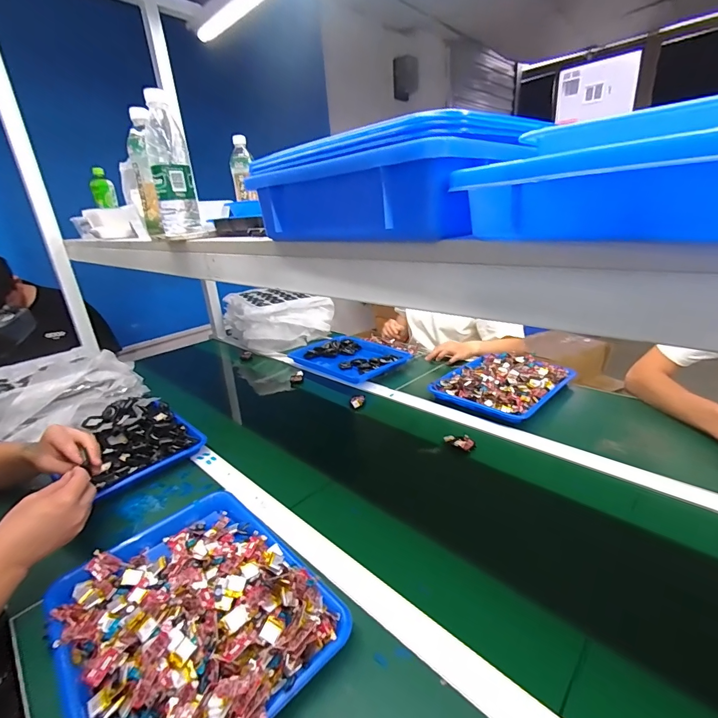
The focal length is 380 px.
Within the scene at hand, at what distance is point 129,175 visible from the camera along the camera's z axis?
0.782m

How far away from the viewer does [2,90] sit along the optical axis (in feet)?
2.932

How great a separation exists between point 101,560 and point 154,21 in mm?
1381

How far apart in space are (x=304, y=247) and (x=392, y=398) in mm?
605

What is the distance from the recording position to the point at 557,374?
906mm

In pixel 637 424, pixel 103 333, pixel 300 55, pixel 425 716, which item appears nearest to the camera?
pixel 425 716

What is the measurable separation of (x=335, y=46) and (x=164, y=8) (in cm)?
115.9

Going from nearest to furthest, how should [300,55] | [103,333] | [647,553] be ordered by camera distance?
[647,553] < [103,333] < [300,55]

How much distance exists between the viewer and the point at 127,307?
1535 millimetres

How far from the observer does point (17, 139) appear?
939mm

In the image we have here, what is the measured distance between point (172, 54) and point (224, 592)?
1.493m

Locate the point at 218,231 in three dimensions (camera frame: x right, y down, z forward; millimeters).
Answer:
(-219, -198, 594)

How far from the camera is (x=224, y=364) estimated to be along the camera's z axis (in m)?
1.495

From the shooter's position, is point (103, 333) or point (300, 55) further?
point (300, 55)

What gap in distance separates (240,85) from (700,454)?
1933mm

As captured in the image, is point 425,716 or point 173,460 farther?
point 173,460

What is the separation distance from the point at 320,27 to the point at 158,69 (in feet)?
3.933

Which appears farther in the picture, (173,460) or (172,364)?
(172,364)

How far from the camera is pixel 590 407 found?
853 mm

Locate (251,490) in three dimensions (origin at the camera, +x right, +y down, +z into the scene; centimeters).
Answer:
(-18.5, 22.6, 65.2)

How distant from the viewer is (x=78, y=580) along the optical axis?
19.42 inches

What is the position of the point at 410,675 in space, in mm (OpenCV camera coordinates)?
(53, 322, 388)

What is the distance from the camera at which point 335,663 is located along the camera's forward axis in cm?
40.3
